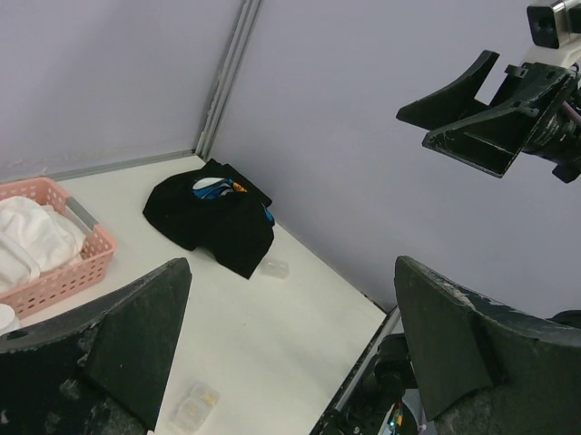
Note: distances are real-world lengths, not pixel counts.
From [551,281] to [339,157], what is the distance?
0.530 m

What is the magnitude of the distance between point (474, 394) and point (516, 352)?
2.3cm

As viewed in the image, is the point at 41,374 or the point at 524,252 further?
the point at 524,252

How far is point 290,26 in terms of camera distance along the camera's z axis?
85.0 cm

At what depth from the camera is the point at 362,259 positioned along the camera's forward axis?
93.7cm

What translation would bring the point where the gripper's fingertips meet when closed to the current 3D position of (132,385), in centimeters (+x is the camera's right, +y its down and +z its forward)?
(-4.2, 2.7, -5.4)

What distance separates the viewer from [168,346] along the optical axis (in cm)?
12.2

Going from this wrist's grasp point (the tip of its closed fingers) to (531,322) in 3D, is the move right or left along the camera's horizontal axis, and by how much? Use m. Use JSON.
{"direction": "right", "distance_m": 0.056}

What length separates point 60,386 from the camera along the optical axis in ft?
0.217

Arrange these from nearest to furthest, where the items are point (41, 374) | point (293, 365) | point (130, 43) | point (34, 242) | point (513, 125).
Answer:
1. point (41, 374)
2. point (513, 125)
3. point (34, 242)
4. point (293, 365)
5. point (130, 43)

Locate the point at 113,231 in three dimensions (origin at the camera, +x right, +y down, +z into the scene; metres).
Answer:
(-0.364, 0.029, 0.700)

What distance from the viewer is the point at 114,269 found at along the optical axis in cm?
63.6

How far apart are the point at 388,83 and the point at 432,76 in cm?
9.3

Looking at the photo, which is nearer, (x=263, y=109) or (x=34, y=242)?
(x=34, y=242)

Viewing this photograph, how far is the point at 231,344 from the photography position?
2.037ft

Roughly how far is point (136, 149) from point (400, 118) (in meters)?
0.743

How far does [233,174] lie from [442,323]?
3.133 feet

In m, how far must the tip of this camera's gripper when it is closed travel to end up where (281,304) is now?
0.618

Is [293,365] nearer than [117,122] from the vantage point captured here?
Yes

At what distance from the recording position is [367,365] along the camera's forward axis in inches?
28.08

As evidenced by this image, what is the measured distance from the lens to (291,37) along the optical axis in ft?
2.806

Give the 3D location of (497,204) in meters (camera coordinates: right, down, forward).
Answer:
(0.420, -0.026, 0.735)

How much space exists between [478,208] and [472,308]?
2.470ft

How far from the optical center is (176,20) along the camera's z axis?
76.7 centimetres

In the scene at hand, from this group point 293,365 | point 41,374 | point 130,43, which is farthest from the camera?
point 130,43

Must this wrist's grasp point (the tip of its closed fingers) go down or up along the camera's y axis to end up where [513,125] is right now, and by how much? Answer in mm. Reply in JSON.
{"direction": "up", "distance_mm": 101}

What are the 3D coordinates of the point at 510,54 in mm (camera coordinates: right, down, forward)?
(399, -302, 651)
